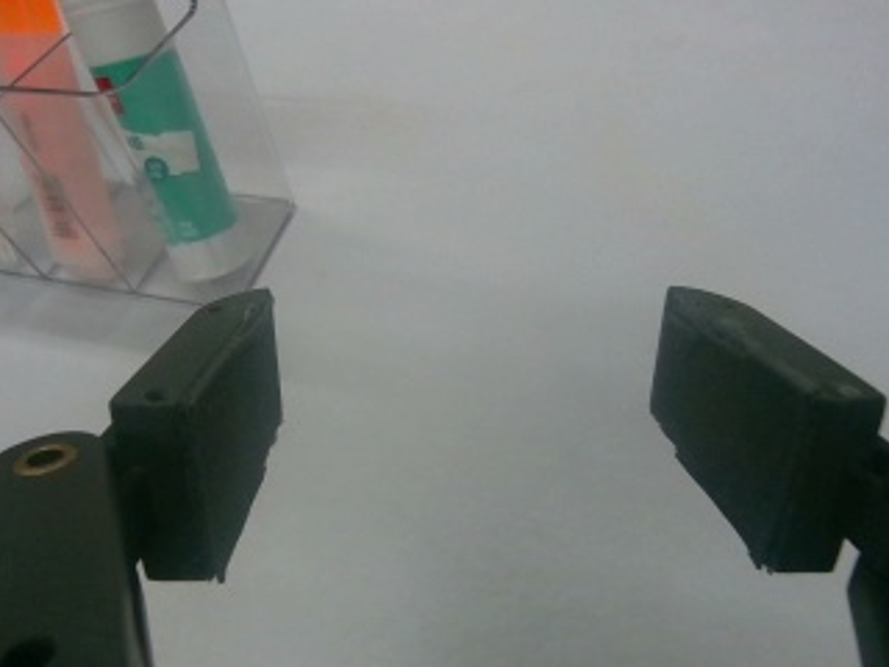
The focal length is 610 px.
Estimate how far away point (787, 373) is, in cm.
7.3
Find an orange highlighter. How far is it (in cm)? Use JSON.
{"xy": [87, 218], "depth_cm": 19.2}
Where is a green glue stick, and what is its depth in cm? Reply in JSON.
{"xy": [201, 201], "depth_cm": 19.1}
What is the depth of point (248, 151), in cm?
21.1
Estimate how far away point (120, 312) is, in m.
0.221
